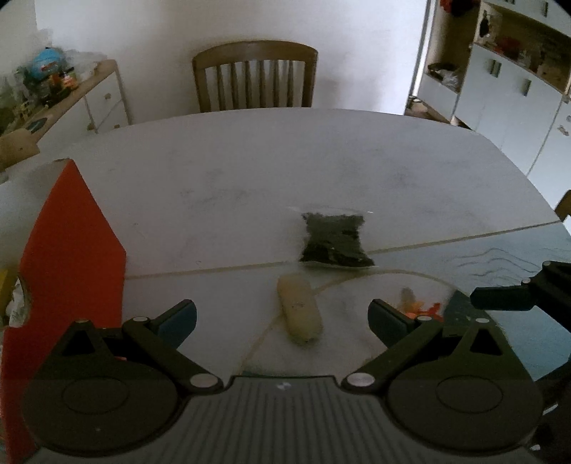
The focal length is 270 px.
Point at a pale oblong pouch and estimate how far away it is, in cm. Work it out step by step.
Position in the image: (301, 310)
Edges: (282, 312), (316, 304)
Apparent size = sqrt((316 - 282)^2 + (312 - 304)^2) = 35 px
Real size ≈ 2.4 cm
Depth = focal length * real size / apparent size = 270 * 2.4 / 35 = 18.5 cm
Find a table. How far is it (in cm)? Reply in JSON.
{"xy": [249, 161], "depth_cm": 30.2}
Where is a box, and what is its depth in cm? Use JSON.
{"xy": [71, 250], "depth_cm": 12.4}
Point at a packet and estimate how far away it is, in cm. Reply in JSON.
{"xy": [334, 240], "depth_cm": 21.0}
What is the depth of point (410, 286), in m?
0.201
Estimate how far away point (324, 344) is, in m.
0.172
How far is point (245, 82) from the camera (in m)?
0.870
